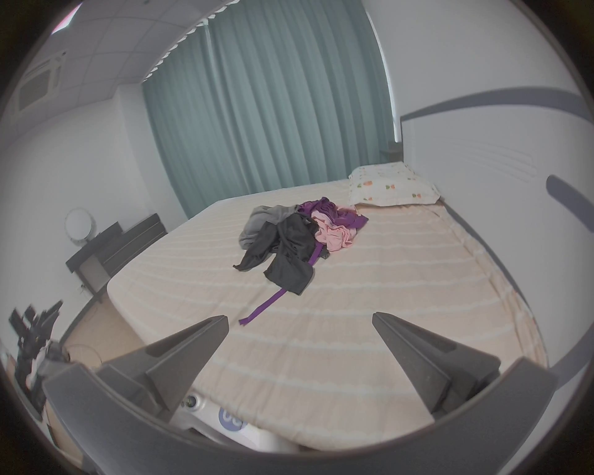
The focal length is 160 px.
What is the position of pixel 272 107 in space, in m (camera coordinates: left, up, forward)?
(0.249, 1.336, 1.353)

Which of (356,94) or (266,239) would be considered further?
(356,94)

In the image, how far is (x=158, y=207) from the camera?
2183mm

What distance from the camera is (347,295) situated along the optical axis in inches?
14.05

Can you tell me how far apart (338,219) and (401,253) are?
23.1 cm

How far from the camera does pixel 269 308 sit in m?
0.38

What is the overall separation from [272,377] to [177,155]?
9.773ft

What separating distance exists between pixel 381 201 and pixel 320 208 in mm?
317

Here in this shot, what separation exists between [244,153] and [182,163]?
124.6cm

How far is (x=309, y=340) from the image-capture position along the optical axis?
0.29 metres

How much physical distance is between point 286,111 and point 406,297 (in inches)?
70.15

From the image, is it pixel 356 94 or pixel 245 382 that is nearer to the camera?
pixel 245 382

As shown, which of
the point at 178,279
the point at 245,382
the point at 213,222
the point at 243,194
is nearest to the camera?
the point at 245,382

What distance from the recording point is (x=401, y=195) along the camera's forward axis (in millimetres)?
634

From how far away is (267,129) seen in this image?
1502 mm

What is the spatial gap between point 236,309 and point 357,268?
1.133 ft

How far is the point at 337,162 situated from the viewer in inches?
60.00

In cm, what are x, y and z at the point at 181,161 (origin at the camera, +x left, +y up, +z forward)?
(180.9, 120.1, 204.9)

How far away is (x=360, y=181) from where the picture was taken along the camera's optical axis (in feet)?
2.61

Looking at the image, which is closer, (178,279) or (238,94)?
(178,279)

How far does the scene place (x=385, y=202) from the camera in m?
0.66

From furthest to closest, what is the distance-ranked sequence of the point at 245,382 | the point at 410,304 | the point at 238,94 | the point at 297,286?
1. the point at 238,94
2. the point at 297,286
3. the point at 410,304
4. the point at 245,382

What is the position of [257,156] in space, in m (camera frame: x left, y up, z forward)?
(0.456, 0.944, 1.720)
